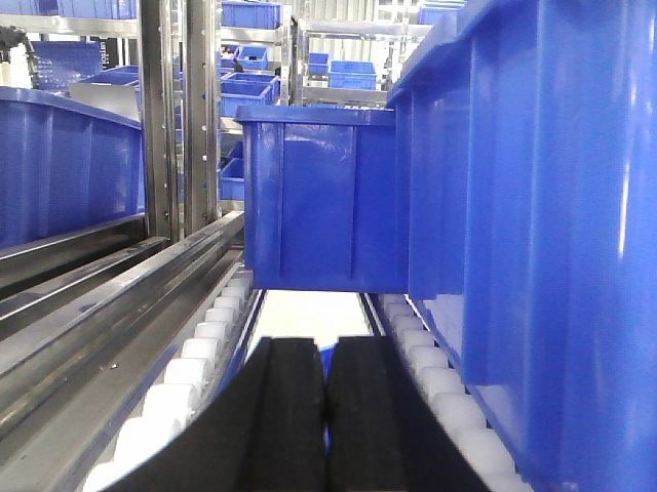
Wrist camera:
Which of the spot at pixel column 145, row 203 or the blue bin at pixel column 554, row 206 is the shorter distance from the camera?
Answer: the blue bin at pixel column 554, row 206
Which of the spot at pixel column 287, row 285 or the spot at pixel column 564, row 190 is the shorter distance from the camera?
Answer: the spot at pixel column 564, row 190
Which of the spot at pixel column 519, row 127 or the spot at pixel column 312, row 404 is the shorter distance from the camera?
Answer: the spot at pixel column 312, row 404
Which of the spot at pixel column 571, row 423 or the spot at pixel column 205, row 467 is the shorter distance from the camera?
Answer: the spot at pixel column 205, row 467
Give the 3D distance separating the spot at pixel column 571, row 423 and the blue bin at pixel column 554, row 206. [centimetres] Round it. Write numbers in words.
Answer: eight centimetres
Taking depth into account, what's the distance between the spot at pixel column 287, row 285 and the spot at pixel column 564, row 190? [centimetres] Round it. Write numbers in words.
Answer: thirty-six centimetres
